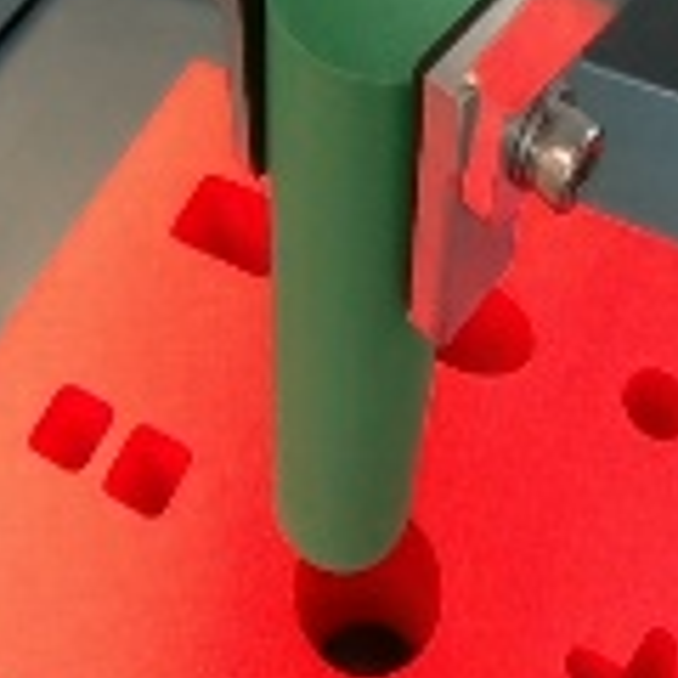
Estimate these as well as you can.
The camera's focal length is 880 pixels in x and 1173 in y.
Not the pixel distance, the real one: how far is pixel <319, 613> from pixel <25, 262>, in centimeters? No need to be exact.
Approximately 17 cm

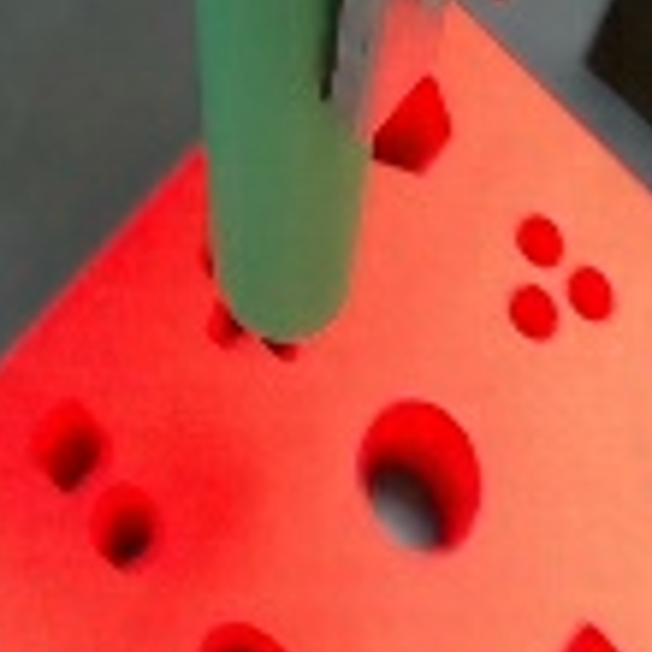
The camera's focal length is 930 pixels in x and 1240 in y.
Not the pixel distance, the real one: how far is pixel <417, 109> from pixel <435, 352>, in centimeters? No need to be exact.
Approximately 8 cm

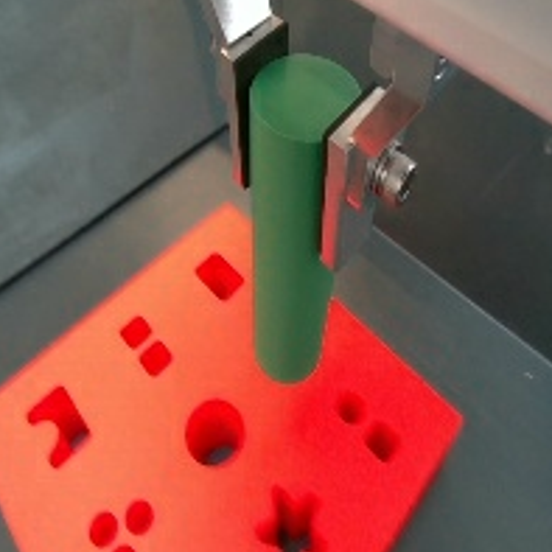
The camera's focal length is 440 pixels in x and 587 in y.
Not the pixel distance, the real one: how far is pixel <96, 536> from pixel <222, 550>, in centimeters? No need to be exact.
Approximately 7 cm

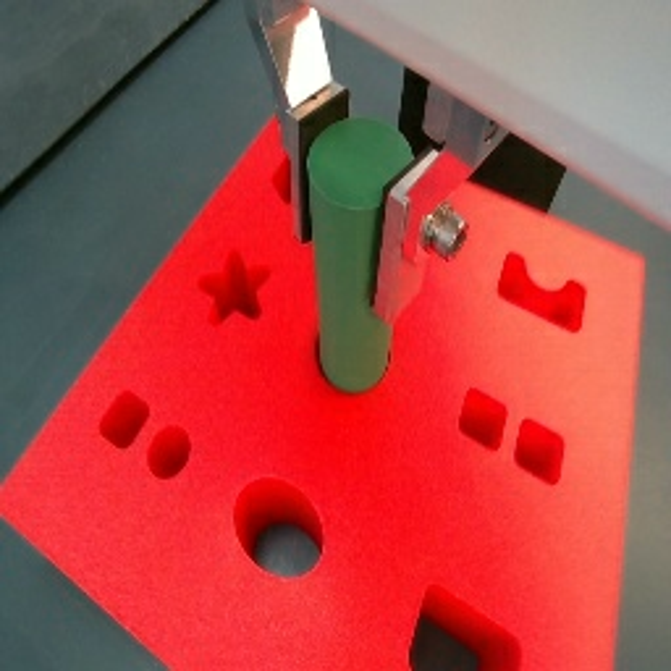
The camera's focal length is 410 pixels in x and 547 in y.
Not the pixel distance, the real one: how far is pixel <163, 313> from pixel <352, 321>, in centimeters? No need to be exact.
Approximately 10 cm

